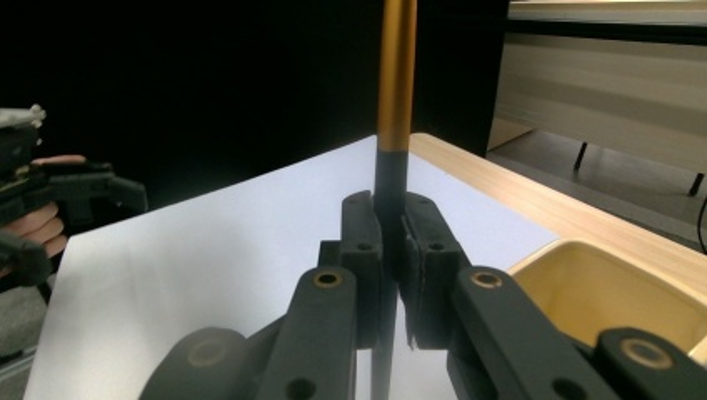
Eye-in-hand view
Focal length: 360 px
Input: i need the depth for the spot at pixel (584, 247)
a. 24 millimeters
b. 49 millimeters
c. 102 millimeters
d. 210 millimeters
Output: d
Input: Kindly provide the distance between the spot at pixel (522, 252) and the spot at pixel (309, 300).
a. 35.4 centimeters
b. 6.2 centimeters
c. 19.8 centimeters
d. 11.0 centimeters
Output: a
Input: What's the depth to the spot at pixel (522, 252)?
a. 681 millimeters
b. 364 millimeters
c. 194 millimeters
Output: b
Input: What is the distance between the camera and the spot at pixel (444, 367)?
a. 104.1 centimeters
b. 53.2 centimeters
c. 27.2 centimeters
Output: c
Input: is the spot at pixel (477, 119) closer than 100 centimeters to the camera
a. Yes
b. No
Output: b
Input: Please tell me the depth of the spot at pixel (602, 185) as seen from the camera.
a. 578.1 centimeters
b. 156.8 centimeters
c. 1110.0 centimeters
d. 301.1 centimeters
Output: b
